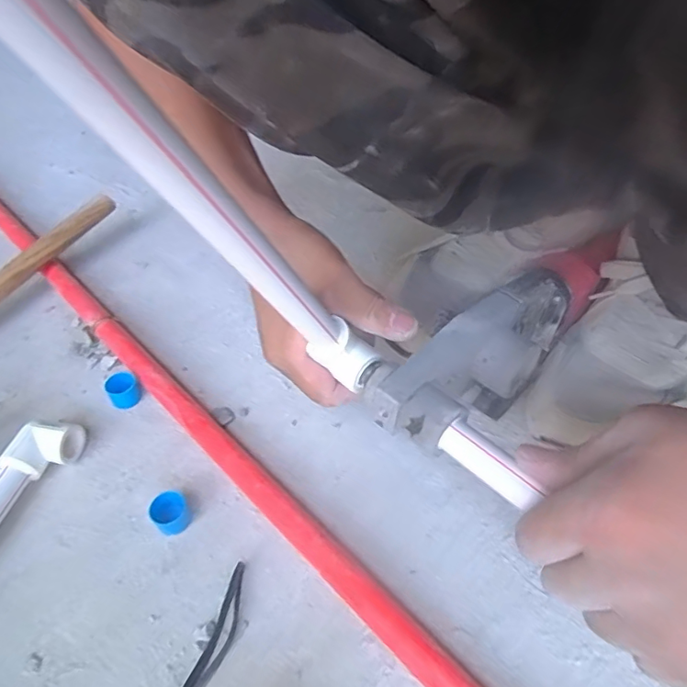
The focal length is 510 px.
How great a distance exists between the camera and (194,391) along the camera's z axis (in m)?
0.429

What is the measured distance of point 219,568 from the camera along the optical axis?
1.075ft

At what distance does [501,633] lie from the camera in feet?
0.981

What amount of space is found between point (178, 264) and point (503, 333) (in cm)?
35.7

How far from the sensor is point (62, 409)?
0.412 m

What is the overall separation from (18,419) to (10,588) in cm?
13.3

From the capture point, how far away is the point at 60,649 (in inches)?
11.74

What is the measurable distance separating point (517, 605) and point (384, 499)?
0.104 meters

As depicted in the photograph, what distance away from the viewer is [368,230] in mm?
610

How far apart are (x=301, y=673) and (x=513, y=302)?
262 mm

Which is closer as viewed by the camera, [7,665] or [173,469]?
[7,665]

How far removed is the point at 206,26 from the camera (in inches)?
7.15

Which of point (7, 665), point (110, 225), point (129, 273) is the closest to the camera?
point (7, 665)

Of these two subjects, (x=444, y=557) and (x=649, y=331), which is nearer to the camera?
(x=444, y=557)

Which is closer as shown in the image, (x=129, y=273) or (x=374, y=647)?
(x=374, y=647)

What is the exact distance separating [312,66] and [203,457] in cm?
28.5

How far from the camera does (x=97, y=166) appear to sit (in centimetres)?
70.1

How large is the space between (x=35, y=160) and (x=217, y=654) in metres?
0.716

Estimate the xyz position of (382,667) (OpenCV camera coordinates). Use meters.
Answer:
(0.022, 0.181, 0.287)

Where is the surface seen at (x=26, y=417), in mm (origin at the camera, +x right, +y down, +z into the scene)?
(-249, 58, 405)

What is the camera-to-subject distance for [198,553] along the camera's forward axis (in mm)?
336

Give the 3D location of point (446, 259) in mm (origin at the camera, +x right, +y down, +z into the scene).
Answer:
(90, -73, 448)

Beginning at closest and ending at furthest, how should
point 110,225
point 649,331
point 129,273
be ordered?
point 649,331 → point 129,273 → point 110,225
